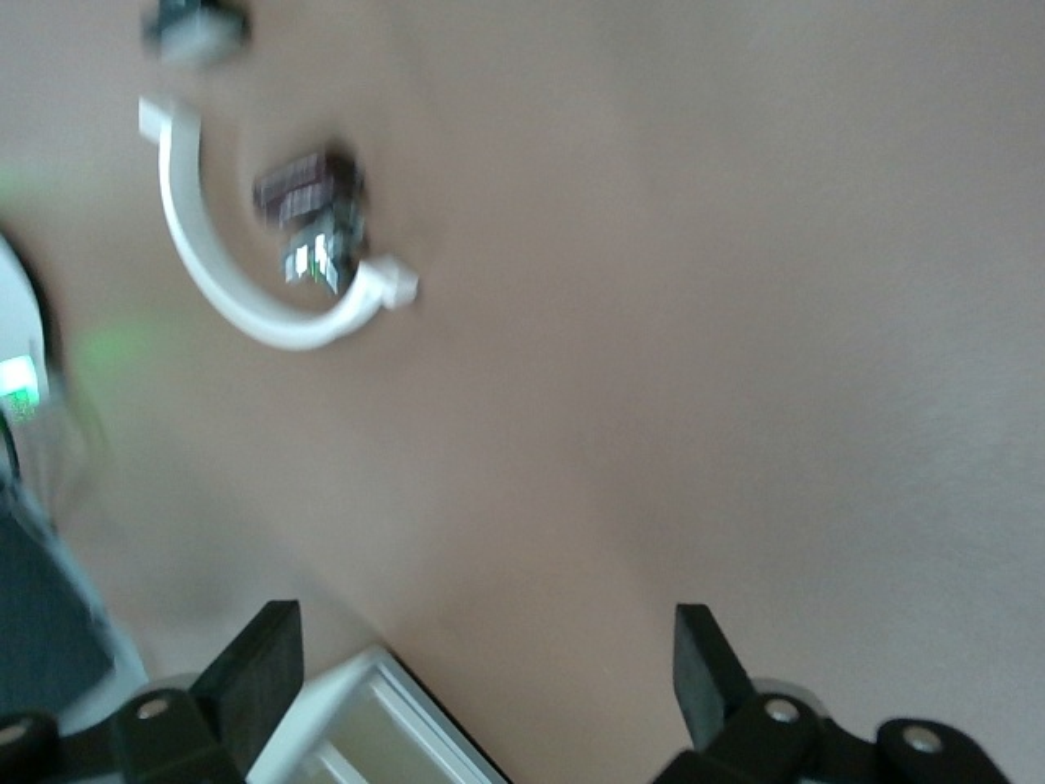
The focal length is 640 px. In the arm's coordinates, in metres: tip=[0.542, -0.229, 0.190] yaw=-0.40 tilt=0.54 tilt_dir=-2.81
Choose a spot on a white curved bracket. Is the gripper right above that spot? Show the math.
White curved bracket: pixel (382, 281)
Where the gripper would land: (660, 368)
Error right in the image ≈ -0.155 m
Error up in the image ≈ 0.038 m
Image right, in the arm's axes = (cos(yaw), sin(yaw)) = (cos(-0.40), sin(-0.40)) = (0.921, -0.389)
Image up, in the arm's axes = (-sin(yaw), cos(yaw)) = (0.389, 0.921)
Move = error right * image right + error up * image up = -0.155 * (0.921, -0.389) + 0.038 * (0.389, 0.921) = (-0.128, 0.095) m
Target = tip + move = (0.542, -0.229) + (-0.128, 0.095) = (0.414, -0.134) m
Distance to move = sqrt((-0.128)^2 + 0.095^2) = 0.159 m
Lined up (within 0.02 m)? 0.159 >= 0.02, so no
